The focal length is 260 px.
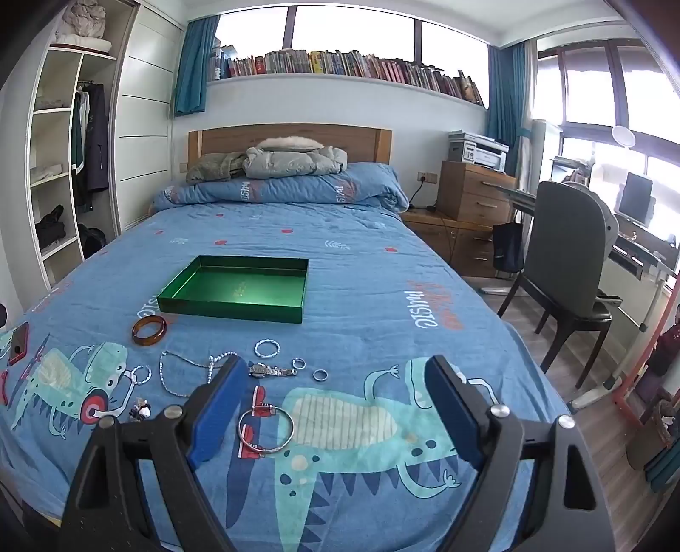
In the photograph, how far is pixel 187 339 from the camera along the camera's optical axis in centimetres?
39.2

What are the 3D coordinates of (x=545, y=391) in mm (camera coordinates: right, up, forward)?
(356, -181, 312)

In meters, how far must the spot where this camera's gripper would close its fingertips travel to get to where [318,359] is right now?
0.273

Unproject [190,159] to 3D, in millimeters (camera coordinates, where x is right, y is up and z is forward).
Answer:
(-1160, 1001, 1659)

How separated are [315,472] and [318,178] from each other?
4.753 ft

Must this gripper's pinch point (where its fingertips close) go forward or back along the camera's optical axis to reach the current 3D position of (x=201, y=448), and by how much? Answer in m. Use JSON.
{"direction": "back", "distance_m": 0.068}

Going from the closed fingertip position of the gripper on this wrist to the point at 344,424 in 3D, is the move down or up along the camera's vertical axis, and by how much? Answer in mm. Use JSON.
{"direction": "down", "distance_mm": 136}

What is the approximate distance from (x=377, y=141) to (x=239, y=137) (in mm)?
1037

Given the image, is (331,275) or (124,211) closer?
(331,275)

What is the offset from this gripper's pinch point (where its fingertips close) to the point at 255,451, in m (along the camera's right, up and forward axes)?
(-0.095, -0.155, 0.118)

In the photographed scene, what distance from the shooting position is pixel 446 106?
1.603 metres

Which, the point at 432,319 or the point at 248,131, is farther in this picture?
the point at 248,131

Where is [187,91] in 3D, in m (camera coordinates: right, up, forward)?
(-1.165, 1.519, 1.349)

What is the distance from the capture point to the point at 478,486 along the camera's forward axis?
43mm

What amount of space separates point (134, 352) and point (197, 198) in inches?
50.22

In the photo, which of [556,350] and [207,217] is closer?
[556,350]

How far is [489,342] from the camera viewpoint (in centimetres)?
43.9

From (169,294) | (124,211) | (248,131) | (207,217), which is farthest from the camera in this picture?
(248,131)

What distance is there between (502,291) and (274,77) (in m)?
2.375

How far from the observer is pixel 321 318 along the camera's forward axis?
1.588 ft

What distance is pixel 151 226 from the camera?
3.230 ft

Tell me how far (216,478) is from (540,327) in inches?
68.23

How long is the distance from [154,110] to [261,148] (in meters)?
1.015

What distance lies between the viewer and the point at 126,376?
298 mm

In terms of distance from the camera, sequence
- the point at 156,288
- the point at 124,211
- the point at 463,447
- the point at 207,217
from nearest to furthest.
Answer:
1. the point at 463,447
2. the point at 156,288
3. the point at 207,217
4. the point at 124,211

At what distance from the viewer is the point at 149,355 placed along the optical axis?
13.66 inches

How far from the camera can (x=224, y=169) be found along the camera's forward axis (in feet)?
4.340
